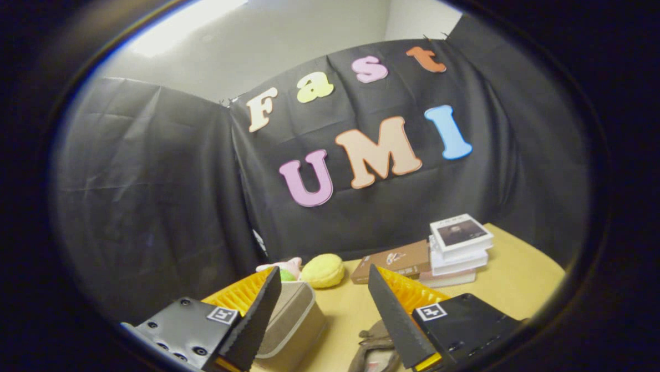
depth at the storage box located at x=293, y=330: 235 millimeters
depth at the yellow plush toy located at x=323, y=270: 564 millimeters
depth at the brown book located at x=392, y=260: 541 millimeters
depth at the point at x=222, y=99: 1200 millimeters
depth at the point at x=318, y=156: 985 millimeters
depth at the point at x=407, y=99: 782 millimeters
